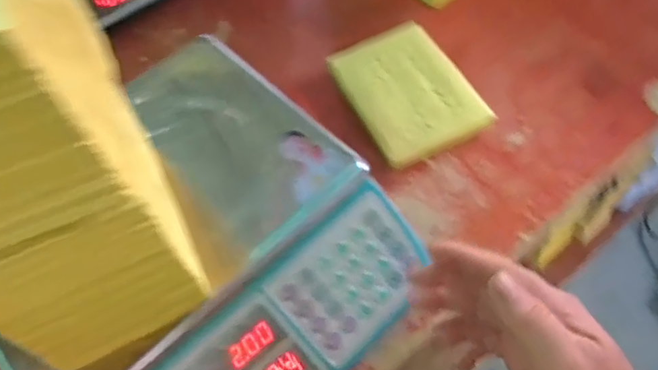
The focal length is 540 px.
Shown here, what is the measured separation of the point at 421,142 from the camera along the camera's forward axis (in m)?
0.548

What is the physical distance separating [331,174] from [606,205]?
75.6cm

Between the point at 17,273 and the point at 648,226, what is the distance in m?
1.464

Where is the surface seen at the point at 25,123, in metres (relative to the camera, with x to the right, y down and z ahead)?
(-0.146, -0.030, 0.269)

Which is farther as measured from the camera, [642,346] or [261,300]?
[642,346]

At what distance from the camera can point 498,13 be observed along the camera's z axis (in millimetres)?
627

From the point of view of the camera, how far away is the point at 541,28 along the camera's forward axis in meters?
0.605

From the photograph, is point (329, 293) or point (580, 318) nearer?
point (580, 318)

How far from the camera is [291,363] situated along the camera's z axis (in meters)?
0.422

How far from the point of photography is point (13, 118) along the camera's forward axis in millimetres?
266

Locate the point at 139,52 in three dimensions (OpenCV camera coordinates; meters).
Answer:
(-0.232, -0.163, 0.679)

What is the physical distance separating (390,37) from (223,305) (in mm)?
358

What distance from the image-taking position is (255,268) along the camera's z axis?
42.3cm

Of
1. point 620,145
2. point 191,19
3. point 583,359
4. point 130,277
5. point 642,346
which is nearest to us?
point 583,359

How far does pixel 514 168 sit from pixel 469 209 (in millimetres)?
71

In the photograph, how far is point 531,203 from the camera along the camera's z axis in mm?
517

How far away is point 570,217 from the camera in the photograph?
3.291 ft

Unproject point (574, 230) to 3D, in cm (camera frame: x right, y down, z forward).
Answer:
(46.9, 8.6, 100.7)

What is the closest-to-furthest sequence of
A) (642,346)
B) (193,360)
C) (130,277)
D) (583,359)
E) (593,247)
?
1. (583,359)
2. (130,277)
3. (193,360)
4. (593,247)
5. (642,346)

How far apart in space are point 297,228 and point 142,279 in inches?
4.80

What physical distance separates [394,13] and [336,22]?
72 millimetres

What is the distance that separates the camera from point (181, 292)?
1.255 feet
